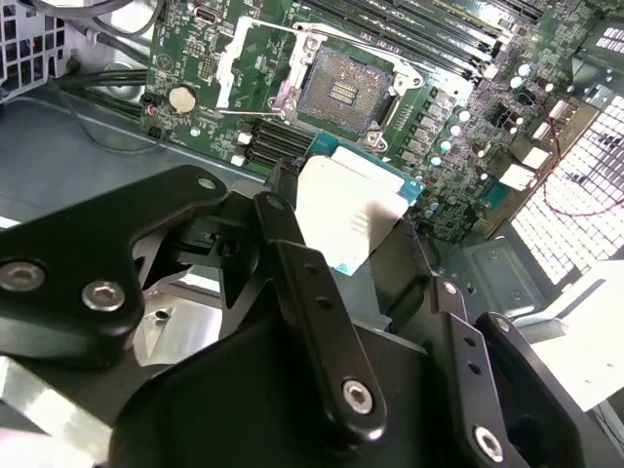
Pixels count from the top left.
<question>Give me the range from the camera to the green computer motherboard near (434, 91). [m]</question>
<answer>~0.290m.</answer>
